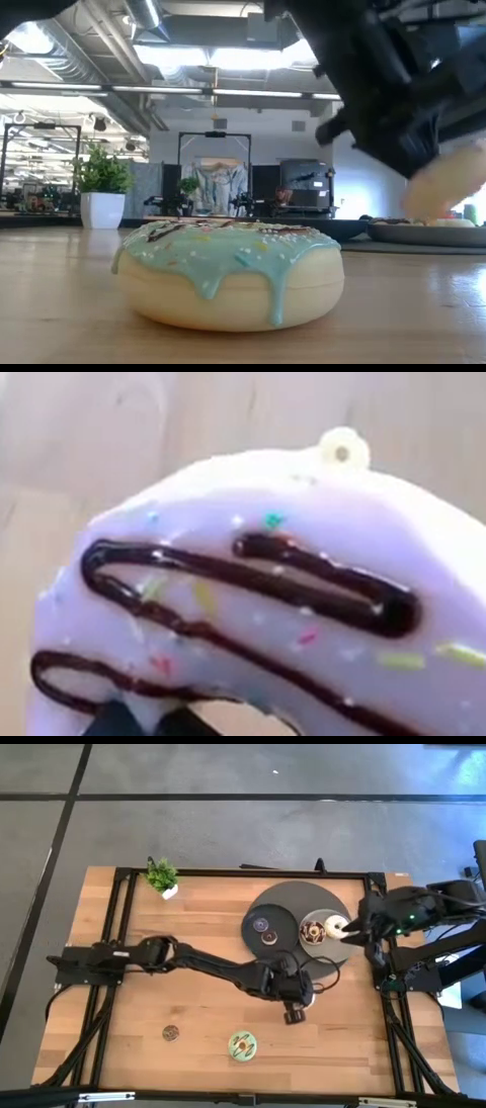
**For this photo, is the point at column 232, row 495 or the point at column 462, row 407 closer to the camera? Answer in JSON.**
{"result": "point at column 232, row 495"}

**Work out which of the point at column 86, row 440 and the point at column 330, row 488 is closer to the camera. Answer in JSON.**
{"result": "point at column 330, row 488"}

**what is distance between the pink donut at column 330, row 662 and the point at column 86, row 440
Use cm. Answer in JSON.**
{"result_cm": 12.5}

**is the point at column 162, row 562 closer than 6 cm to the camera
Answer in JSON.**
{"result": false}

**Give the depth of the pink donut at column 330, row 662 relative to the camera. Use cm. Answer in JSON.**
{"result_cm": 9.2}

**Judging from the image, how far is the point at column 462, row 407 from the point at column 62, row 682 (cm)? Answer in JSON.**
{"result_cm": 15.8}

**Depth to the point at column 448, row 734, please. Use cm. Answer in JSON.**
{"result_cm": 9.0}

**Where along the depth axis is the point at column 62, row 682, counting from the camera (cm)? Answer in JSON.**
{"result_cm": 10.2}

